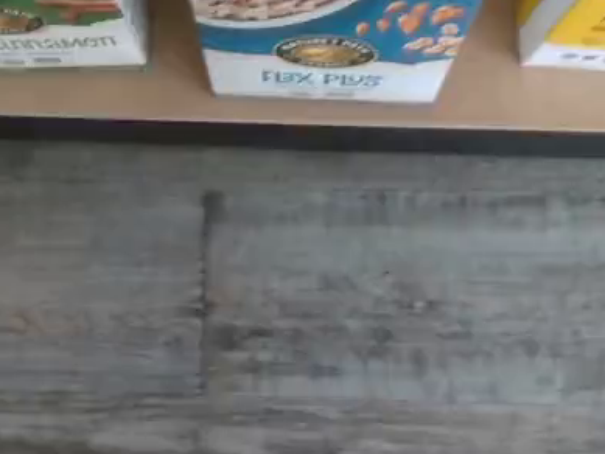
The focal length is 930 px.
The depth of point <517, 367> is 59.0 centimeters.
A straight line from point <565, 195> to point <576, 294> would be 6.3 centimeters long.
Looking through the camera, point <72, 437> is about 58.8 centimeters away.
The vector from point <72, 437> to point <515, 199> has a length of 31.8 centimeters.
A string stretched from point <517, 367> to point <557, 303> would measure 4.7 centimeters.
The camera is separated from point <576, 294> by 59.6 centimeters.
